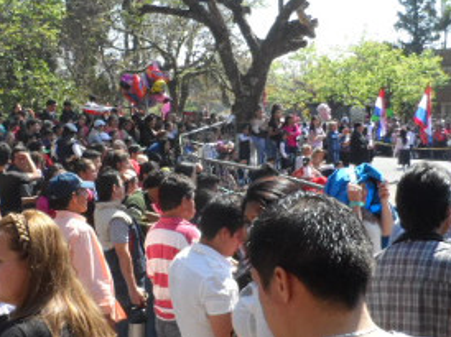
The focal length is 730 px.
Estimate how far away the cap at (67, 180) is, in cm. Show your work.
Endpoints: (47, 185), (94, 185)
Physical size ≈ 29.2 cm
Apparent size = 94 - 47 = 47 px
Depth = focal length · physical size / apparent size = 730 · 29.2 / 47 = 453.5 cm
